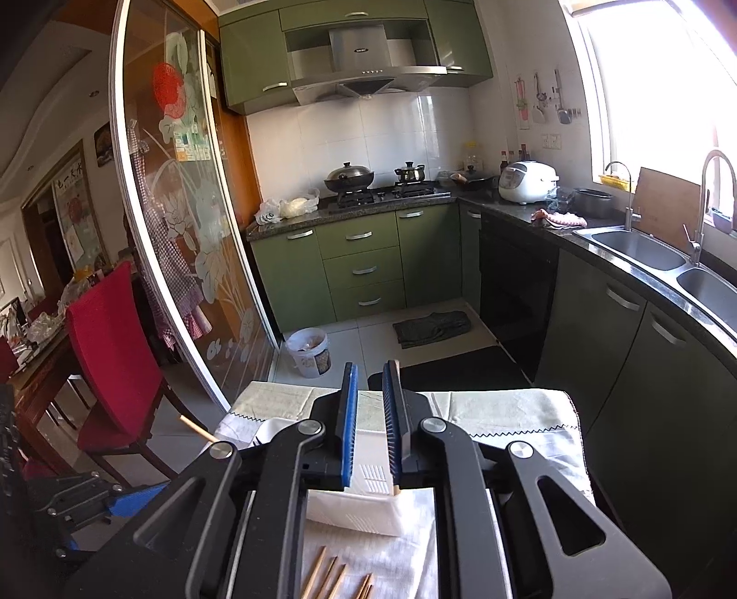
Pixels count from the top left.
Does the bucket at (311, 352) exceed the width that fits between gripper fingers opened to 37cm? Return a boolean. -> False
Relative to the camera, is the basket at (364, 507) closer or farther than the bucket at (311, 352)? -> Closer.
